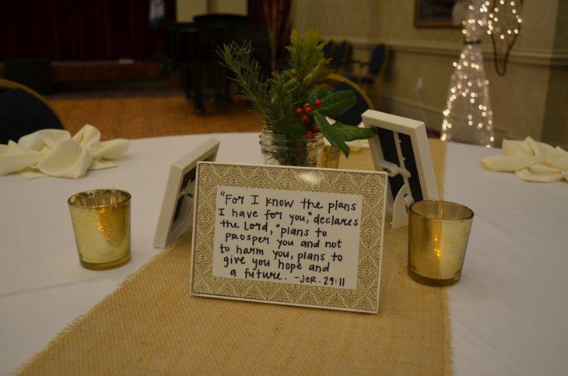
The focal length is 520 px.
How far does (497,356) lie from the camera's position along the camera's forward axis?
583 mm

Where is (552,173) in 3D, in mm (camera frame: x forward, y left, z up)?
(1237, -639, 35)

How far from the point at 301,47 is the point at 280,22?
28.8ft

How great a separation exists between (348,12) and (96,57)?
4813 mm

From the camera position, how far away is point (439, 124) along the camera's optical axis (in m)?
5.30

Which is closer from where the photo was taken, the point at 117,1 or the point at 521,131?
the point at 521,131

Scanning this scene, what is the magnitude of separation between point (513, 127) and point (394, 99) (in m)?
2.15

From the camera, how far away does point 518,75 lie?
13.4 ft

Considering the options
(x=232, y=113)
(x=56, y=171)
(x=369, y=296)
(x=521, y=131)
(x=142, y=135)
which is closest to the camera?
(x=369, y=296)

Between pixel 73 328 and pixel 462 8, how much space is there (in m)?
4.61

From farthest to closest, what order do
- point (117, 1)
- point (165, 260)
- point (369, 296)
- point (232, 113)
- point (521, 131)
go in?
point (117, 1) → point (232, 113) → point (521, 131) → point (165, 260) → point (369, 296)

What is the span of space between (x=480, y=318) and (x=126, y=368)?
1.42 feet

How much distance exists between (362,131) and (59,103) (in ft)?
23.6

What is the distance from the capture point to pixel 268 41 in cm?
616

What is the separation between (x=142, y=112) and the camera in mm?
6453

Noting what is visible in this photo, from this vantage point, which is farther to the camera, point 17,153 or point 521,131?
point 521,131

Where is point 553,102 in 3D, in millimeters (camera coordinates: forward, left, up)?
(3793, -1969, 625)

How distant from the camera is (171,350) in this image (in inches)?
23.0

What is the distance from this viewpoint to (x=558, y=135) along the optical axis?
3.87 m

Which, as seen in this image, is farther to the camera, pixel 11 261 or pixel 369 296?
pixel 11 261

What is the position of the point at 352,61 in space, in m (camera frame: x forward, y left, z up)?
(5.93, -0.79, 1.44)

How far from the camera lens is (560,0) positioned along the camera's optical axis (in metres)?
3.58

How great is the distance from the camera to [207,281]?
0.69m
